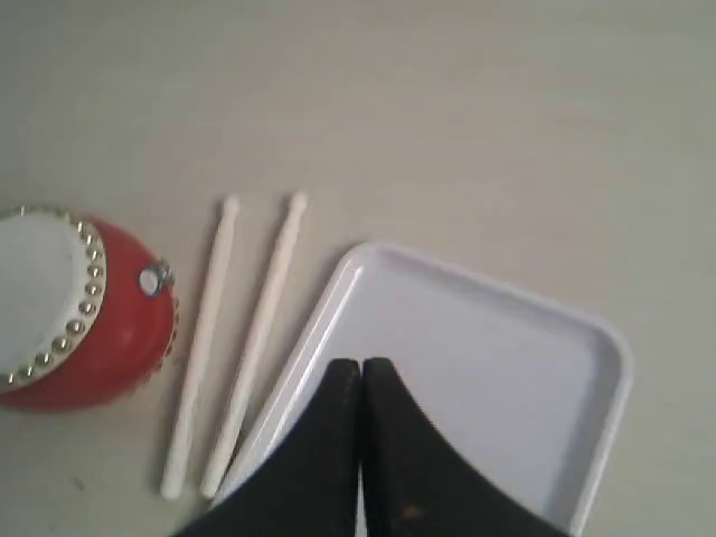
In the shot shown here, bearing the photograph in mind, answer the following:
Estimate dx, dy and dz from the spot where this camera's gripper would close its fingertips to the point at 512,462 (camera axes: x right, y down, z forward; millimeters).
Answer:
(89, 89, 200)

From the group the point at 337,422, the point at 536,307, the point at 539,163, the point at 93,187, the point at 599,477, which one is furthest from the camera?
the point at 93,187

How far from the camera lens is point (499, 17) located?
471mm

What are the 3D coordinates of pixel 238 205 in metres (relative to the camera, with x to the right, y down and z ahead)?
(-0.094, -0.035, 0.443)

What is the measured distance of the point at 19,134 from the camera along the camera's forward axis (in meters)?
0.538

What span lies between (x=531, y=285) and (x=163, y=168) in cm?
31.8

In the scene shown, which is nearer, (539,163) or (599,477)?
(599,477)

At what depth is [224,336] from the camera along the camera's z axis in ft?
1.296

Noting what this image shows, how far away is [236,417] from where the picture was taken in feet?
1.202

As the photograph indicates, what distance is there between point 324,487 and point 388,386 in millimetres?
33

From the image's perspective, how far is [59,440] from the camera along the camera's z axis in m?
0.395

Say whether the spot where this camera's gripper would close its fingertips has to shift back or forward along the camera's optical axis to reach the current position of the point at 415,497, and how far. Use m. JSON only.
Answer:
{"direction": "back", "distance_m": 0.052}

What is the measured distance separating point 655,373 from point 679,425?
0.030 metres

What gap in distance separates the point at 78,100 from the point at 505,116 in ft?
1.322

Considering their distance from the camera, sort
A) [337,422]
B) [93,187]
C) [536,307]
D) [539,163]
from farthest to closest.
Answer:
[93,187] → [539,163] → [536,307] → [337,422]

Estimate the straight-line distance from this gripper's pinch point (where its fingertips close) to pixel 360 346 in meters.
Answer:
0.249

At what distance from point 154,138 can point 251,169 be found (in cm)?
10.7

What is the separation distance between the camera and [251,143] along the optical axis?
46.9cm

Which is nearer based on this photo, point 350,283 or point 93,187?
point 350,283

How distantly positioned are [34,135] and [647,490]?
572 mm

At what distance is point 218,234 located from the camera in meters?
0.429

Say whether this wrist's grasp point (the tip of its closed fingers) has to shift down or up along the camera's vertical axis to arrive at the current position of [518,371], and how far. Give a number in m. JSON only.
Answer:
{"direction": "down", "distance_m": 0.042}

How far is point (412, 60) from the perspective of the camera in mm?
471

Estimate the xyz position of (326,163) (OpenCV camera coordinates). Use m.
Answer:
(-0.024, -0.068, 0.442)

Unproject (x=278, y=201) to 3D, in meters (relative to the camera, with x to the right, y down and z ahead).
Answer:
(-0.062, -0.037, 0.436)

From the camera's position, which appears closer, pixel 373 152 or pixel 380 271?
pixel 380 271

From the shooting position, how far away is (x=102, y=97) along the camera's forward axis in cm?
53.5
